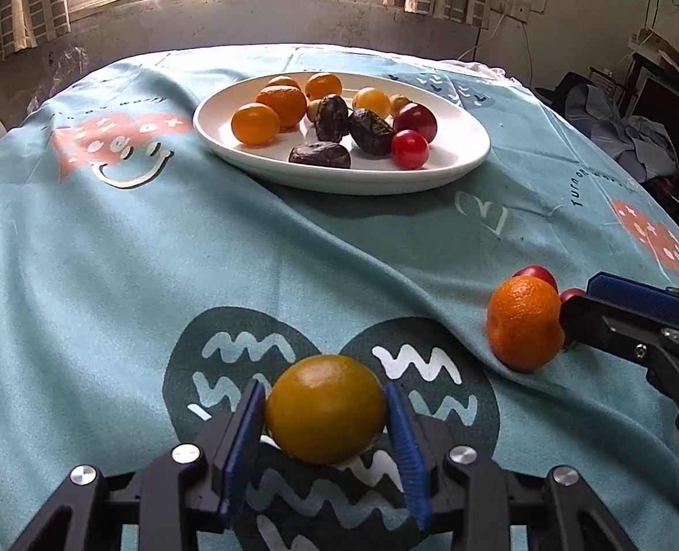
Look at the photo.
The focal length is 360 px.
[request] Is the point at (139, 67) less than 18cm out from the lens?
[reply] No.
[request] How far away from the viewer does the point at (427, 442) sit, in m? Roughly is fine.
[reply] 0.08
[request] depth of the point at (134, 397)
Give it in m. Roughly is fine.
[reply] 0.12
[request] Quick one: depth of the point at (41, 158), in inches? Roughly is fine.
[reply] 9
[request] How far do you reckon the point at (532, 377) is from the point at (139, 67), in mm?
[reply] 634
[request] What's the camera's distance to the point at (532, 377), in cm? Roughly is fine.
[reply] 15
